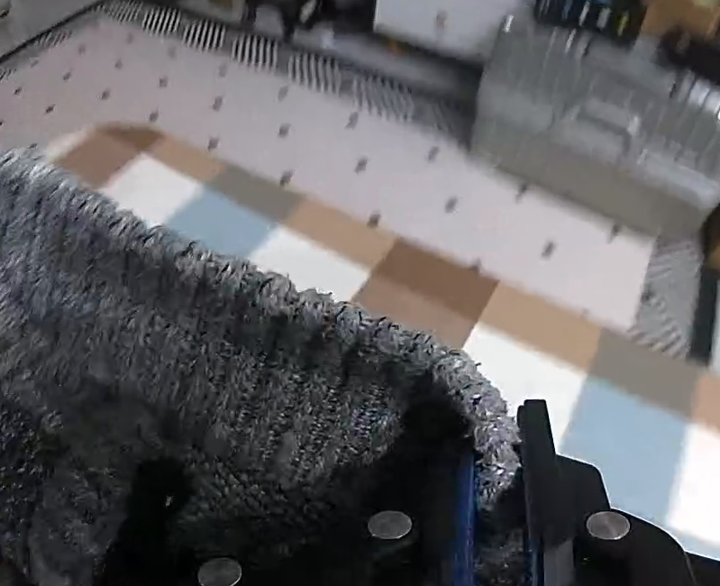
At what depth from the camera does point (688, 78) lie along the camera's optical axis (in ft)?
2.158

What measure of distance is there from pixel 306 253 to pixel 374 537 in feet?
0.710

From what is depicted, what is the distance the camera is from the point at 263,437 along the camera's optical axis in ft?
0.482

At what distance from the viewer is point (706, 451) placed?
0.729 feet

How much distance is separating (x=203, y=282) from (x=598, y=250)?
2.773 ft

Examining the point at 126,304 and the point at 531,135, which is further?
the point at 531,135

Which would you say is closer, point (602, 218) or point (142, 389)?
point (142, 389)

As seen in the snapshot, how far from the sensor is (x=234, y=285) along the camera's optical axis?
0.483 feet

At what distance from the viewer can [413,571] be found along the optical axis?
7.1 centimetres

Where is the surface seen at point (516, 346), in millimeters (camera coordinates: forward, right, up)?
(256, 74, -26)

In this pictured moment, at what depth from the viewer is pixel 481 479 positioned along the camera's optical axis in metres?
0.097

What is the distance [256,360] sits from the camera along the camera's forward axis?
147mm

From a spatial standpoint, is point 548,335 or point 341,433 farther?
point 548,335

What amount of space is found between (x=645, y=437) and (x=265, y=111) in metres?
0.993

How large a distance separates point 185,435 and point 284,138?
92.2 cm

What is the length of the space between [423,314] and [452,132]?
85.9 cm

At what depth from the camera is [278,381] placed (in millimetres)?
146

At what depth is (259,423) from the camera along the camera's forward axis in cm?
14.7

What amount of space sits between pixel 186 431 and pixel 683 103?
790 millimetres

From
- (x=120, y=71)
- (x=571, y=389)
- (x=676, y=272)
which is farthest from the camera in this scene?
(x=120, y=71)

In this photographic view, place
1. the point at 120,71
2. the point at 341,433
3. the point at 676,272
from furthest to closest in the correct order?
the point at 120,71 > the point at 676,272 > the point at 341,433

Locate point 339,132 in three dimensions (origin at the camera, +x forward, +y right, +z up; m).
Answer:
(1.031, -0.047, 0.302)

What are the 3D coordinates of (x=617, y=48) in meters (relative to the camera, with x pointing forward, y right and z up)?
(0.694, 0.362, 0.362)
